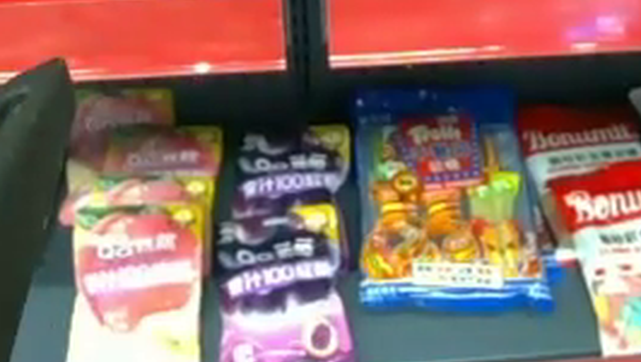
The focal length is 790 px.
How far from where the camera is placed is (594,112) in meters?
0.79

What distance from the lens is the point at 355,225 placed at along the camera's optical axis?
28.51 inches

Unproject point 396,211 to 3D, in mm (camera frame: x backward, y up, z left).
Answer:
(-707, -27, -68)

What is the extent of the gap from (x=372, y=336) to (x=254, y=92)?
0.27 meters

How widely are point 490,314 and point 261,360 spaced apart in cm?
19.5

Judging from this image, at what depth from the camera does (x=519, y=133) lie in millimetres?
775

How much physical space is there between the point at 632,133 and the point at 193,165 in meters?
0.42

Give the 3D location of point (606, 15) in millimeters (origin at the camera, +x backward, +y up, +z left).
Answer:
(-342, 72, -126)

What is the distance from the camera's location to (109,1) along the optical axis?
33.2cm

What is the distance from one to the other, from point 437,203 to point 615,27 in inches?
14.86

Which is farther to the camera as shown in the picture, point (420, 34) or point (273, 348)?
point (273, 348)

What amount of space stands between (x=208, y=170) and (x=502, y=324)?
0.962 ft

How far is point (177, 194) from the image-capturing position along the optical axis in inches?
28.15

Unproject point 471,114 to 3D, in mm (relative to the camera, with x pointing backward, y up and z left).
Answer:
(-772, 65, -148)

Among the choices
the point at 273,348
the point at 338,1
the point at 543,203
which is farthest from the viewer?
the point at 543,203

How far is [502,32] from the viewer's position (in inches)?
13.50

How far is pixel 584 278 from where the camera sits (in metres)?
0.70

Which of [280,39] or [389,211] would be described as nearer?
[280,39]

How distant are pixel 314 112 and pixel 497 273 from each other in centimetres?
24.1

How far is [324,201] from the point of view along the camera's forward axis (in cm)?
73.1

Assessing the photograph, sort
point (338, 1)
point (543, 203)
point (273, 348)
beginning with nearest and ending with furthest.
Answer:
point (338, 1)
point (273, 348)
point (543, 203)

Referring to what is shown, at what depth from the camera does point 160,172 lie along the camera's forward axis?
2.398 ft

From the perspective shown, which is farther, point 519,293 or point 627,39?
point 519,293
